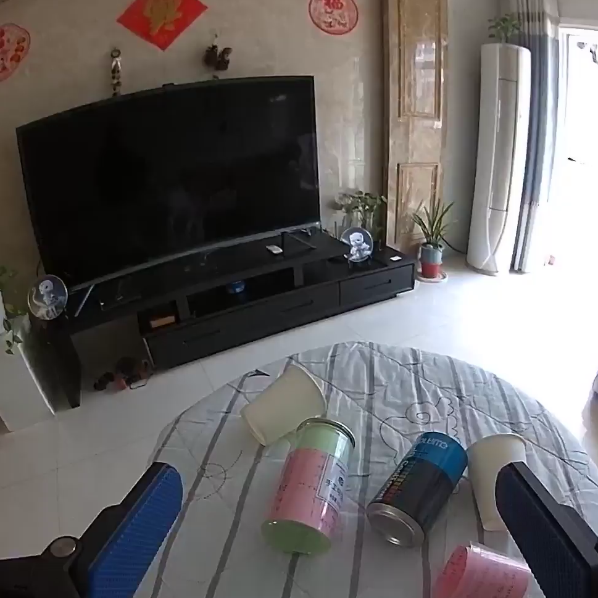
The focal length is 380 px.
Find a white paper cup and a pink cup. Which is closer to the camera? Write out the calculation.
White paper cup: pixel (294, 398), depth ≈ 44.6 cm
Pink cup: pixel (479, 580), depth ≈ 25.6 cm
Compare the depths: 25.6 < 44.6
Closer to the camera: pink cup
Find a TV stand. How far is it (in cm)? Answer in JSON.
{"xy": [195, 307], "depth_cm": 171.0}
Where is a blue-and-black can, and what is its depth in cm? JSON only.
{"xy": [404, 510], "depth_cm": 31.7}
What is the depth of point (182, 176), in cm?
148.7
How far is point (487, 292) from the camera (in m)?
2.37
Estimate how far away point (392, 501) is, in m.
0.33
